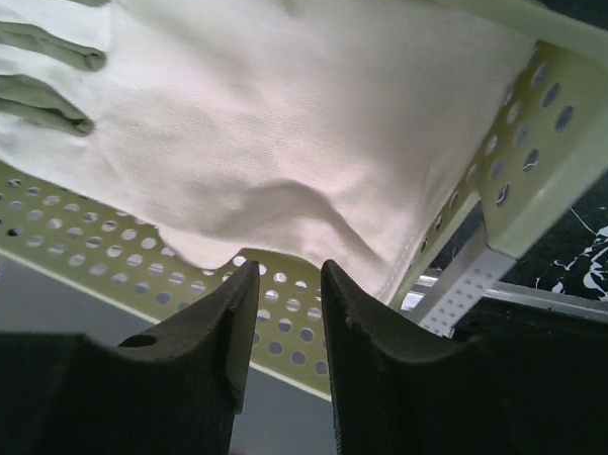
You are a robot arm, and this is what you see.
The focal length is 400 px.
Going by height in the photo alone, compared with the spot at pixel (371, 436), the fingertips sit higher.
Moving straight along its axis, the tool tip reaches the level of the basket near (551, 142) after 0.6 cm.
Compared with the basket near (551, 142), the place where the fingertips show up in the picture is lower.
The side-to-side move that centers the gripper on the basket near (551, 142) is 7.4 cm right.
